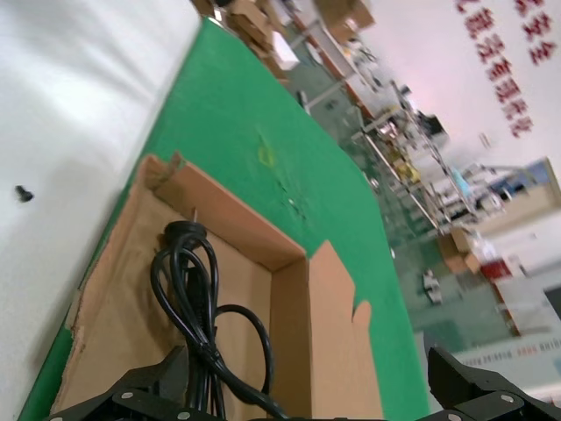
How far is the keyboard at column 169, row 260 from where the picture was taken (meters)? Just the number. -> no keyboard in this image
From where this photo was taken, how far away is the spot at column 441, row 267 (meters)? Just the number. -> 4.6
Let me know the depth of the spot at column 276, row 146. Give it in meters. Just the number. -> 0.6
